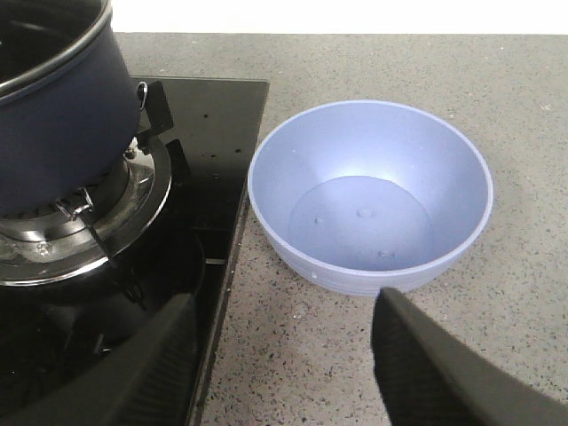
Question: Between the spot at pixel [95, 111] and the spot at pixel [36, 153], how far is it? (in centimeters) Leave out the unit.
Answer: 4.1

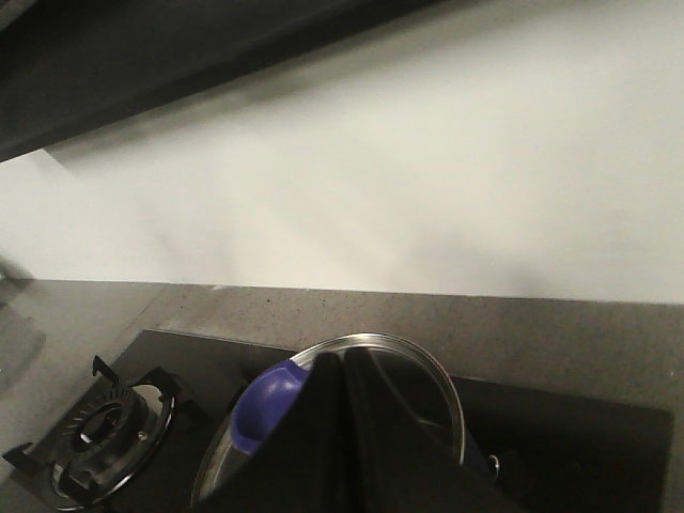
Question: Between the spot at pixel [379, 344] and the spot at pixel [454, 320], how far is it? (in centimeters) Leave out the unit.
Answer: 21.8

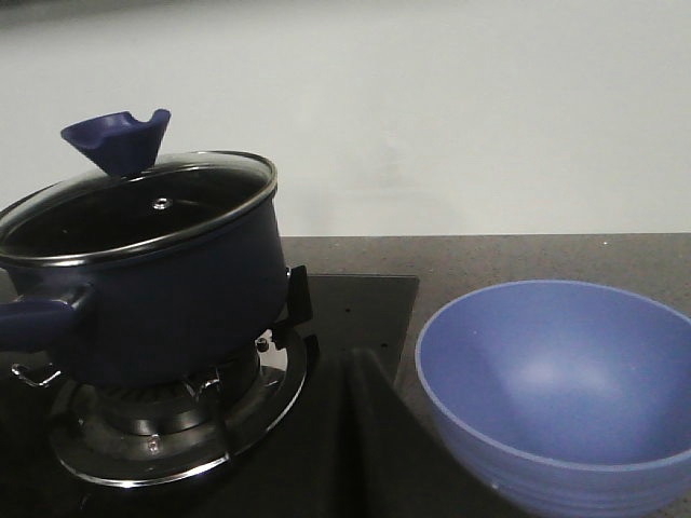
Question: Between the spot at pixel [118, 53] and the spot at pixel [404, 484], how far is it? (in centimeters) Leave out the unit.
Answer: 60.6

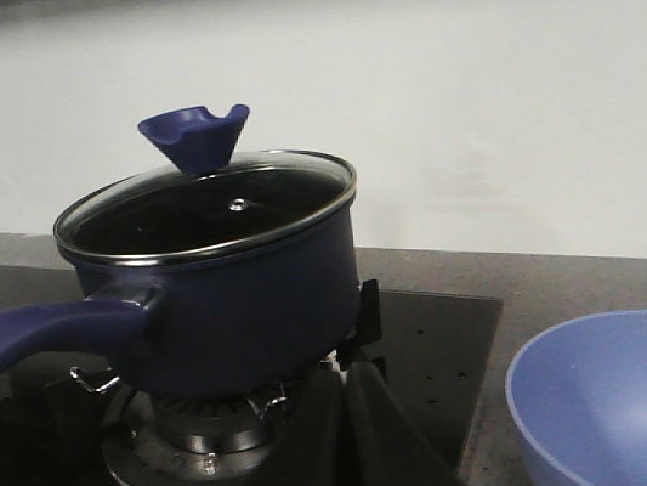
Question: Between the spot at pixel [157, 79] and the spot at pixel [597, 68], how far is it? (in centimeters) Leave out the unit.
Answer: 42.7

